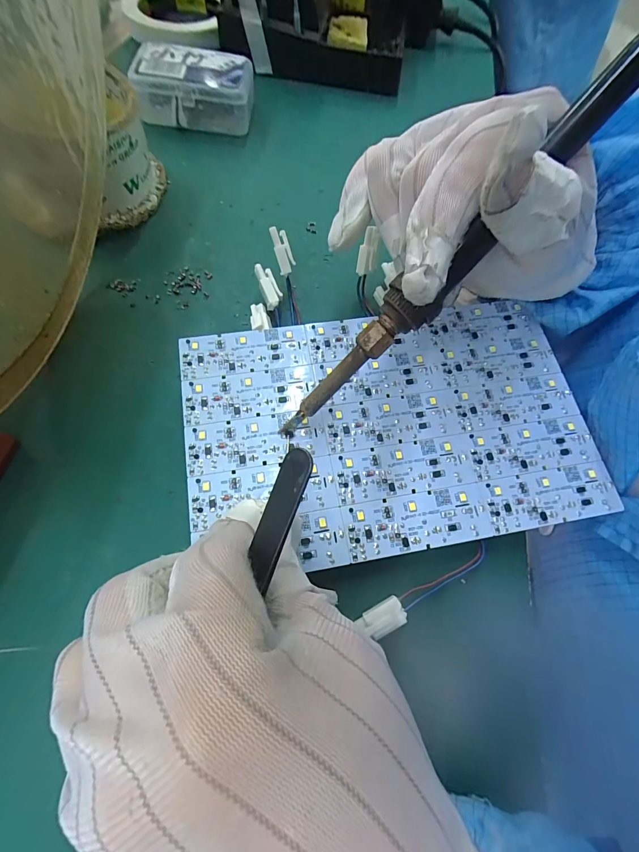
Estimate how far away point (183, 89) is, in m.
0.267
